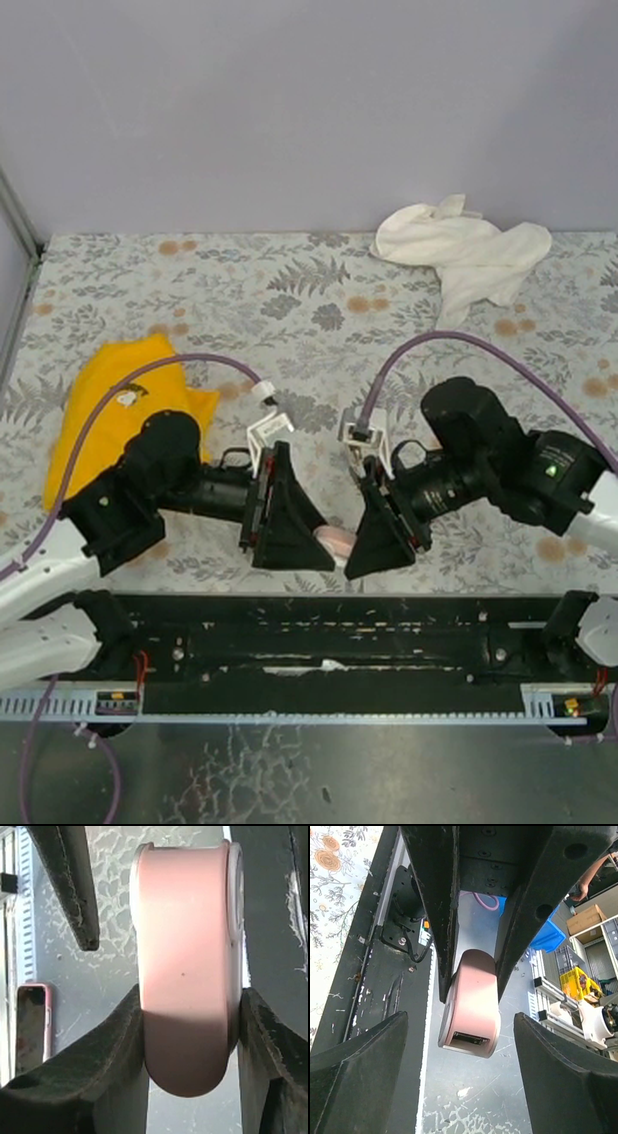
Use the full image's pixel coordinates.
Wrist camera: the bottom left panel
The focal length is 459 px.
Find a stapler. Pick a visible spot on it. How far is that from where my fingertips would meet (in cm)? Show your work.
Where the fingertips would meet: at (197, 993), depth ≈ 14.9 cm
Stapler: at (185, 978), depth ≈ 11.2 cm
Forward = object depth − fingertip depth = 11.2 − 14.9 = -3.7 cm
Right of the fingertips ≈ -0.2 cm
Down from the fingertips ≈ -0.8 cm
Straight-line distance = √(forward² + right² + down²) = √((-3.7)² + (-0.2)² + (-0.8)²) = 3.8 cm
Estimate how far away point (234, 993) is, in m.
0.121
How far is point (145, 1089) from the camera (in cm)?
10.2
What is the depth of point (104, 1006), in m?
0.534
